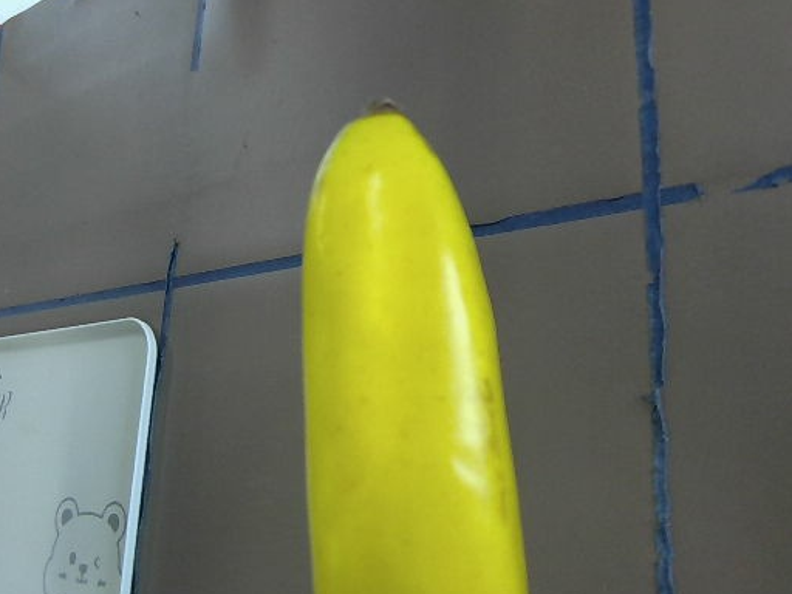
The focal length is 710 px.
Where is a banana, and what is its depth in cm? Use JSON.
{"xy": [419, 582], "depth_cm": 11.9}
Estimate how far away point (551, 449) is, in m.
0.40
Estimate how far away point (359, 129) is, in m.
0.16
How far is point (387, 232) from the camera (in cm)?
14.2
